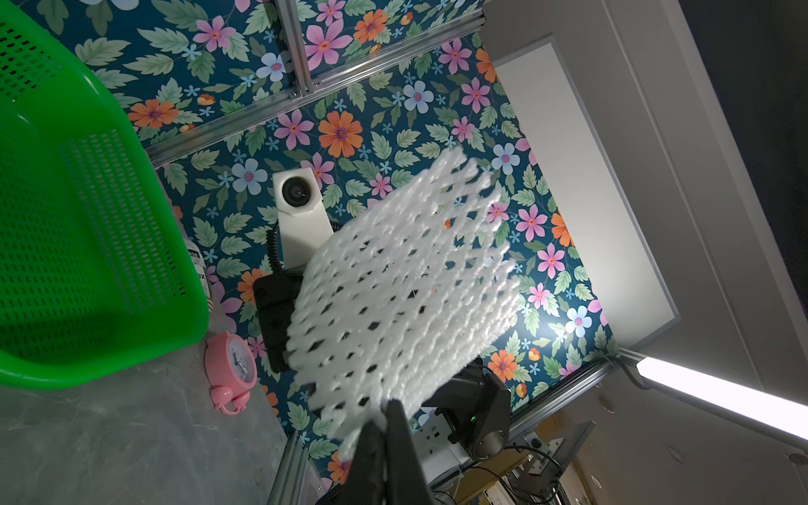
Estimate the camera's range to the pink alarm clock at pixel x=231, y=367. 20.7 in
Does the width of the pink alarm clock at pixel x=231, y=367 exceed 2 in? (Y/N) Y
